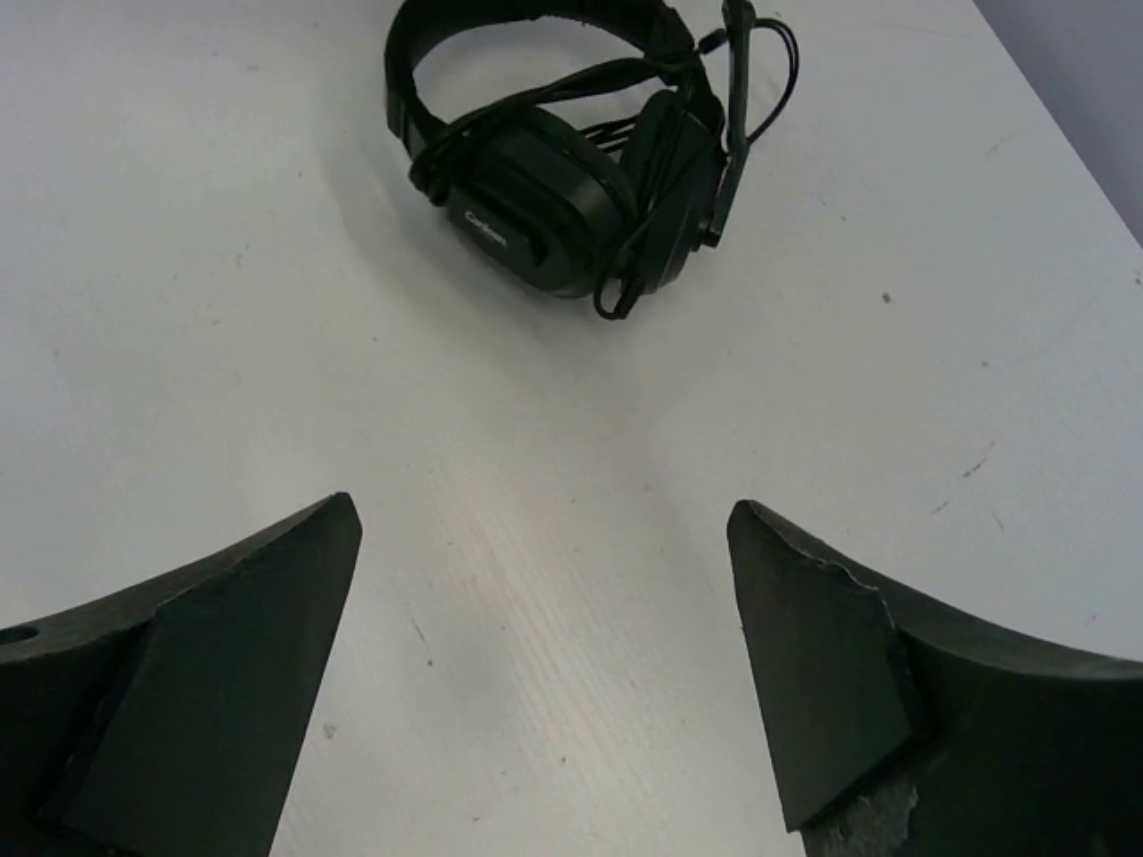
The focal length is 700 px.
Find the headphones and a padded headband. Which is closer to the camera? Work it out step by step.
Headphones: pixel (609, 204), depth ≈ 27.8 cm
Padded headband: pixel (649, 27), depth ≈ 35.9 cm
Compare the depths: 27.8 < 35.9
Closer to the camera: headphones
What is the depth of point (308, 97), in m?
0.364
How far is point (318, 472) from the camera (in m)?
0.315
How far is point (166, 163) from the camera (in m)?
0.337
